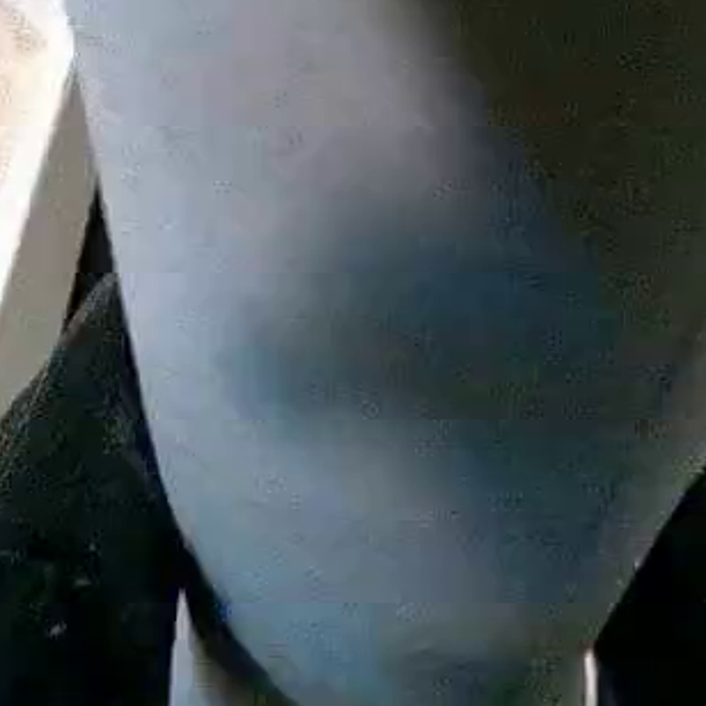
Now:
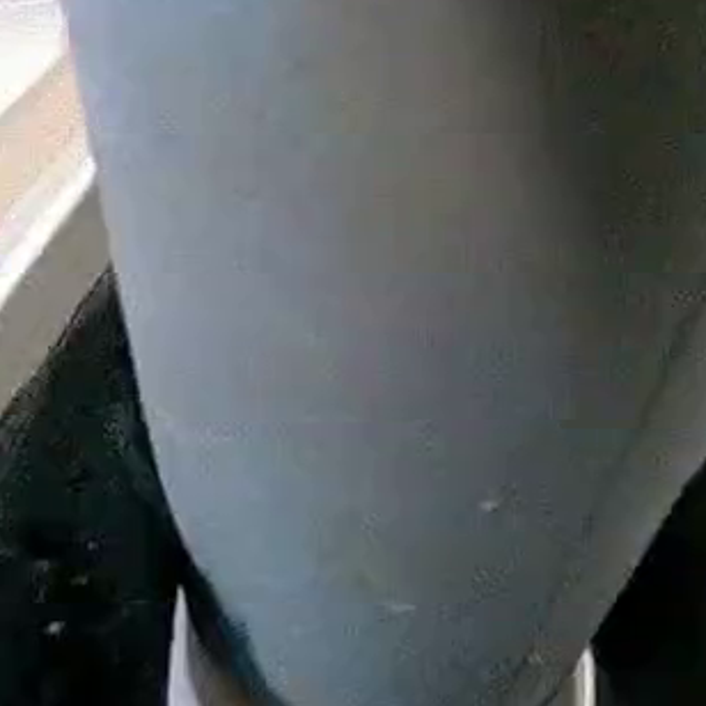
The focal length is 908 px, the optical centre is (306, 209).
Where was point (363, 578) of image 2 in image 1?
moved
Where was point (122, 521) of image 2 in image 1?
on the gripper
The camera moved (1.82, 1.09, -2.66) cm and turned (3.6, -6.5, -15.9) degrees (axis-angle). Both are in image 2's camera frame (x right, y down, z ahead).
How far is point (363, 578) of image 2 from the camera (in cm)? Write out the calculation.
Same point in image 1: it moved, so can't triangulate
Depth by eye ≈ 6.6 cm
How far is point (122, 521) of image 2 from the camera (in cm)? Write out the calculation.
Same point in image 1: it moves with the camera, so can't triangulate
Depth by eye ≈ 7.3 cm
